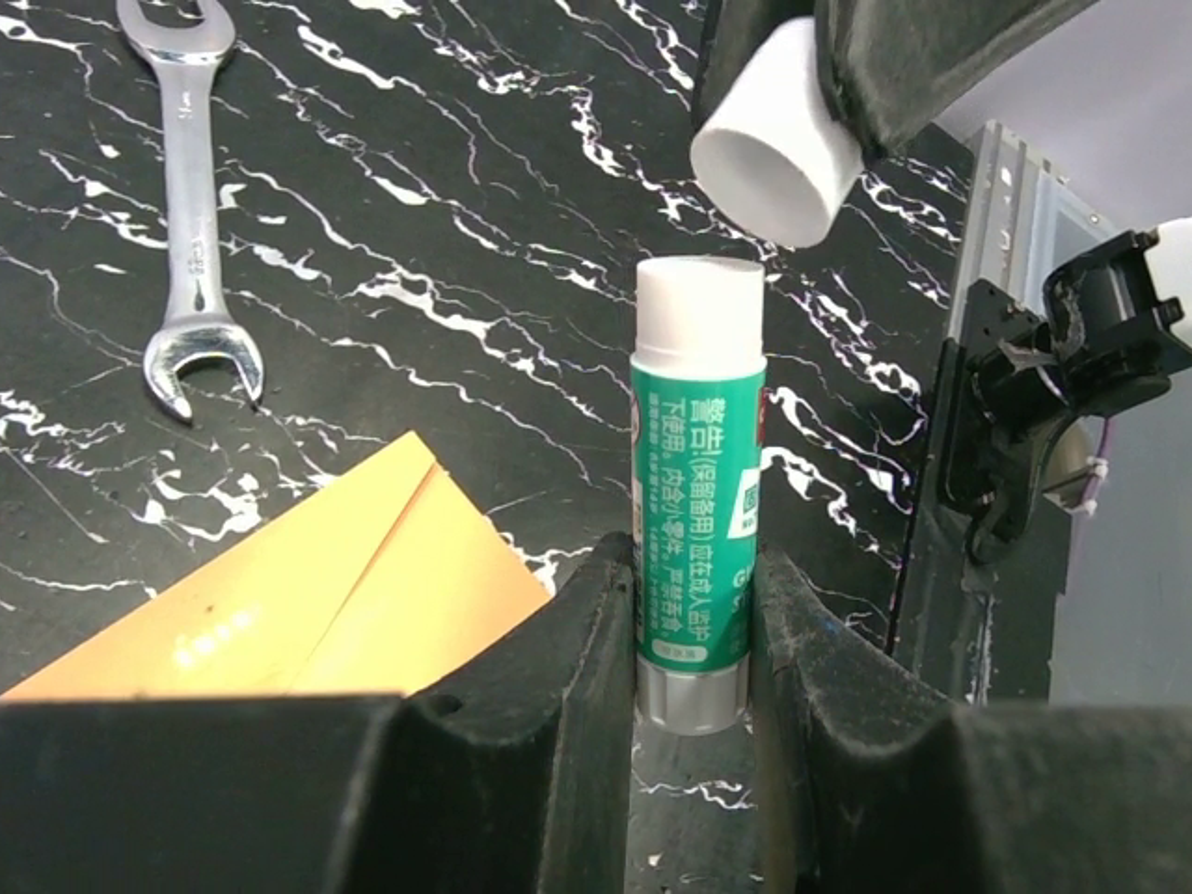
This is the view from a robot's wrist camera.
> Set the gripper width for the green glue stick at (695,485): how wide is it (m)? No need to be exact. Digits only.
0.02
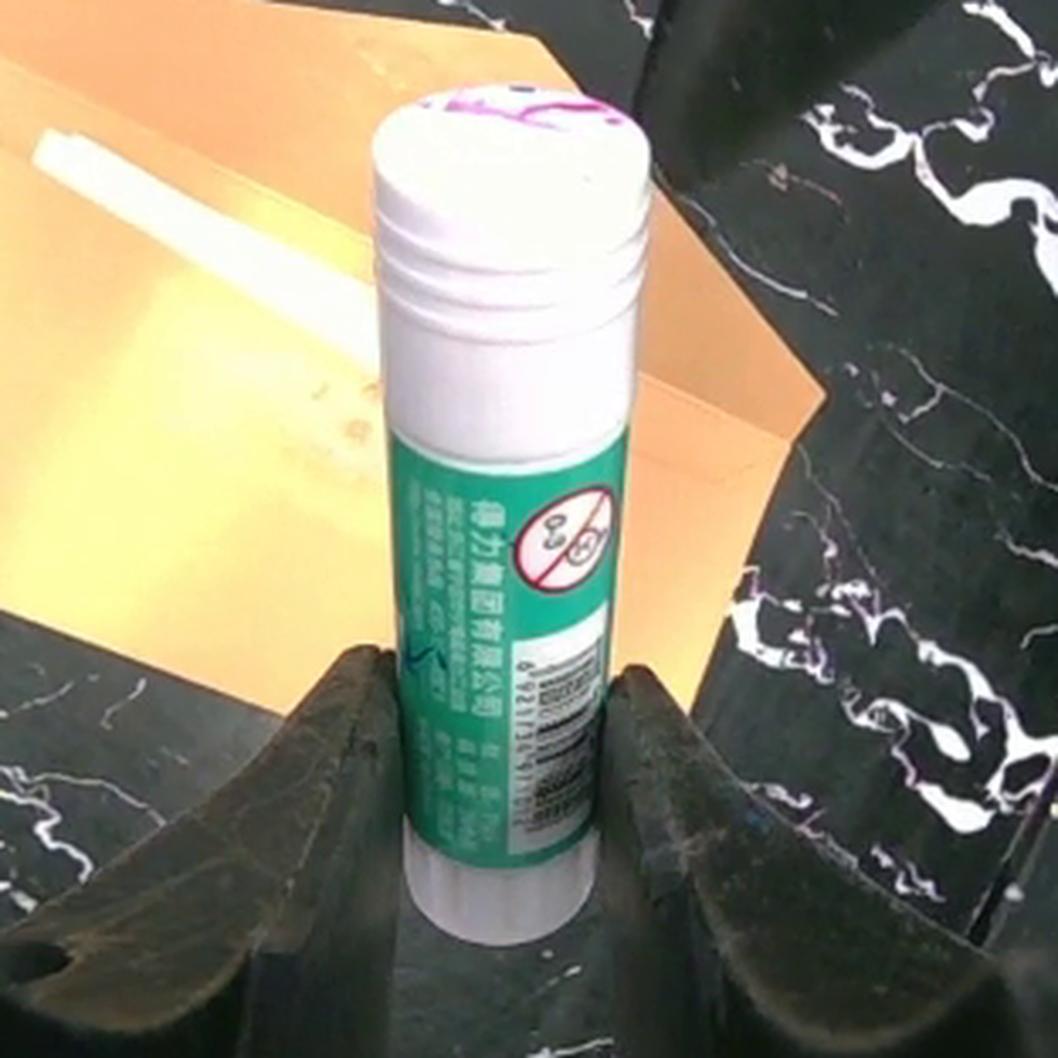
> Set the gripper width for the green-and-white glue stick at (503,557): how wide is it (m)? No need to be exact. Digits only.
0.02
